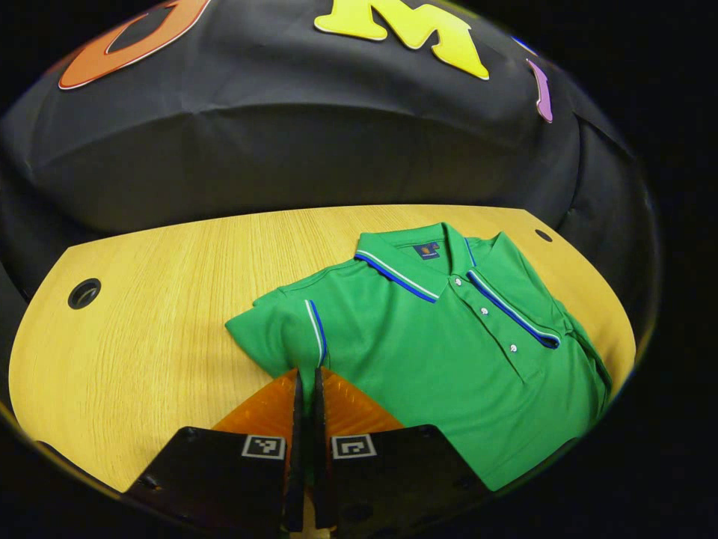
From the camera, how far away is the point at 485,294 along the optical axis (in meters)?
0.23

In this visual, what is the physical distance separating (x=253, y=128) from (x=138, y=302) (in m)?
0.26

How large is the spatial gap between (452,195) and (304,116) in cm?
31.5

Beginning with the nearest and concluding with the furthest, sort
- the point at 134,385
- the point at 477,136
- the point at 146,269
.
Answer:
the point at 134,385, the point at 146,269, the point at 477,136

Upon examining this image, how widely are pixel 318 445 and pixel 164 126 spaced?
13.98 inches

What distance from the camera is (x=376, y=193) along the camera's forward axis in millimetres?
360

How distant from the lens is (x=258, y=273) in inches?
8.37

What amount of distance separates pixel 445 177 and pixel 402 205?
4.38 inches

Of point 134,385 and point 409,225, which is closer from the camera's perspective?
point 134,385

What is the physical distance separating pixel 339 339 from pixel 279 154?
25.6 centimetres

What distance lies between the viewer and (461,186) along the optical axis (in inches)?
16.40

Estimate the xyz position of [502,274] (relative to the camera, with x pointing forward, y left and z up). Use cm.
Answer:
(26.2, -18.3, -0.6)

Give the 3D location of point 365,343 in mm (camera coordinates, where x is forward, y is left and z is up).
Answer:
(173, -6, -63)

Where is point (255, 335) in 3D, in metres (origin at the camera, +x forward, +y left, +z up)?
(0.162, 0.076, -0.057)

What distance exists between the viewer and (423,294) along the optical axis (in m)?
0.22

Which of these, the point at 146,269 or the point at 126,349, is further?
the point at 146,269

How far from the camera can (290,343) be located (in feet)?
0.51

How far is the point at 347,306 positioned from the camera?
19.6cm

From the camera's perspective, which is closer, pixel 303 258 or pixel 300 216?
pixel 303 258

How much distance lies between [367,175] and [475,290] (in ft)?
0.76

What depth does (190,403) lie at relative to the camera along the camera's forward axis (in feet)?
0.36

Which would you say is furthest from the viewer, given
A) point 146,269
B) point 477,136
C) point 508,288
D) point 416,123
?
point 477,136

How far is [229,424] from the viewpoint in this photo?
69 millimetres
